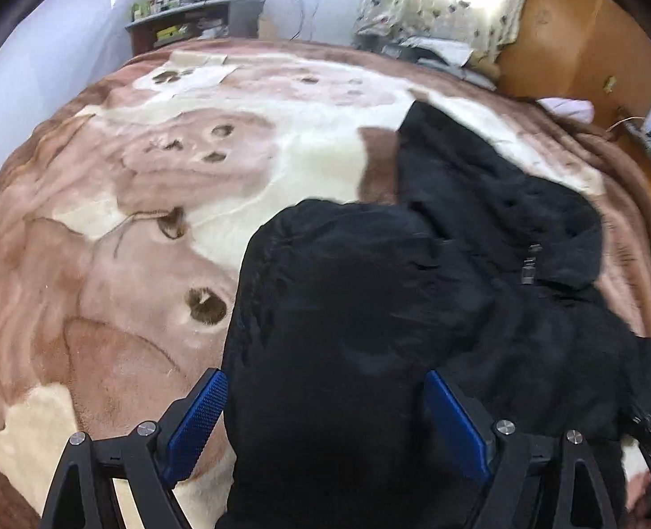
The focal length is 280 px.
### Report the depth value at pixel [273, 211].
Roughly 10.9 inches from the viewpoint.

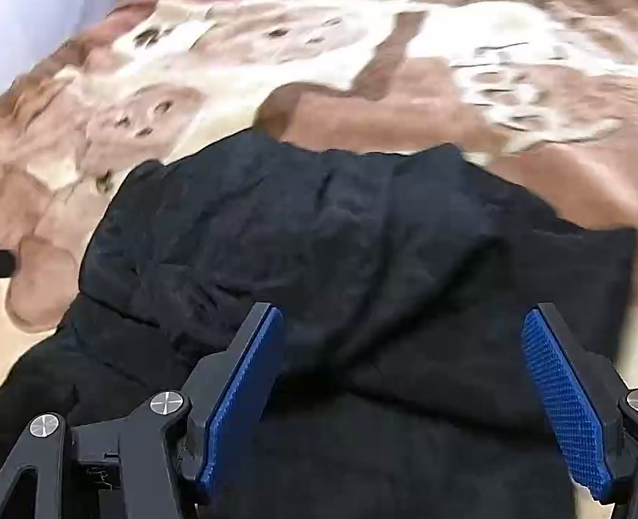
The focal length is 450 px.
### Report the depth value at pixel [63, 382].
Roughly 14.0 inches from the viewpoint.

